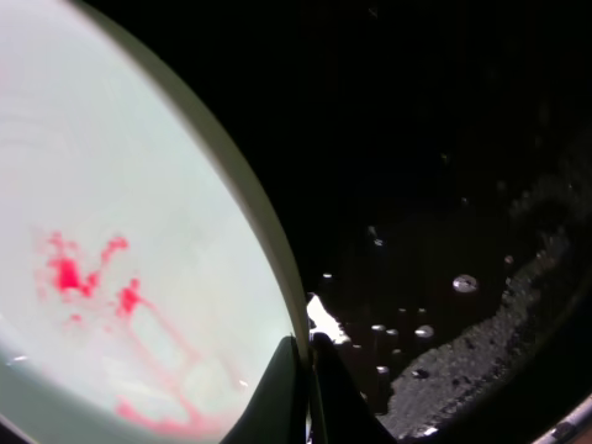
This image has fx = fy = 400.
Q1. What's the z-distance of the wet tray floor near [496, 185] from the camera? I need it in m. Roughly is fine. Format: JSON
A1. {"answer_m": 0.12}

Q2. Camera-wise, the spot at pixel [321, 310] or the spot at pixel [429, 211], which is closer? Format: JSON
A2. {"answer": "spot at pixel [429, 211]"}

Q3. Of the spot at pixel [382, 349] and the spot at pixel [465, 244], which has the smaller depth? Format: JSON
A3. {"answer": "spot at pixel [465, 244]"}

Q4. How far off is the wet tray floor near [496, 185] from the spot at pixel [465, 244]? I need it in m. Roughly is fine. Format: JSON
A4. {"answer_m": 0.02}

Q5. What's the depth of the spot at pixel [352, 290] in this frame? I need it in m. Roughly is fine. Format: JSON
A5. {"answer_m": 0.14}

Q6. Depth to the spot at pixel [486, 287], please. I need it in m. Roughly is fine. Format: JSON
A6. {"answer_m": 0.13}

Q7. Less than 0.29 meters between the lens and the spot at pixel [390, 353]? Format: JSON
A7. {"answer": true}

